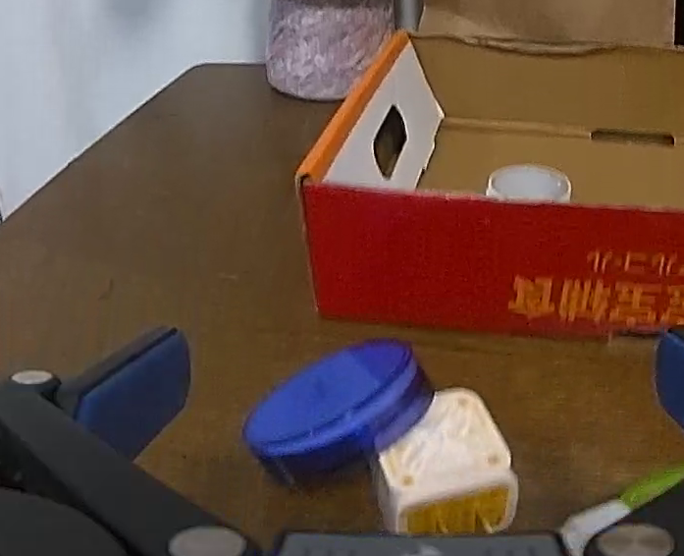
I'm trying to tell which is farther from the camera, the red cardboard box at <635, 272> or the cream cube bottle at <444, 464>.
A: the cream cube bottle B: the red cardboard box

B

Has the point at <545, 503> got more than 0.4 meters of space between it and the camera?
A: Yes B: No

B

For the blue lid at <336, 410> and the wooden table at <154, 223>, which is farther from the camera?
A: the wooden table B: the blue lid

A

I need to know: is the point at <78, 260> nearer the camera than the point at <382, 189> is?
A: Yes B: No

B

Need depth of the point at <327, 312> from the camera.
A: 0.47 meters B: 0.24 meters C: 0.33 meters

C

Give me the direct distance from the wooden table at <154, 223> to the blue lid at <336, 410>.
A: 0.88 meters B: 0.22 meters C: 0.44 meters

B

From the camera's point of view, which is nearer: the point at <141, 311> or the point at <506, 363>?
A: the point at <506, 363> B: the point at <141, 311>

A

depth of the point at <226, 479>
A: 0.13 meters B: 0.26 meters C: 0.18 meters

B

